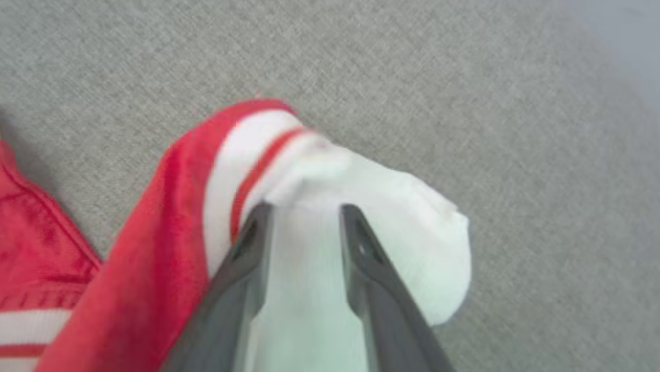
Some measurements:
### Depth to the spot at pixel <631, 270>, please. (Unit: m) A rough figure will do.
0.16

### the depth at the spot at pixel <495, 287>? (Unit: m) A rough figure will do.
0.14

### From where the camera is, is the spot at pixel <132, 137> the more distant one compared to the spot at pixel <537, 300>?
no

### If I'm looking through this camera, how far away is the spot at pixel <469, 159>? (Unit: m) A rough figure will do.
0.14

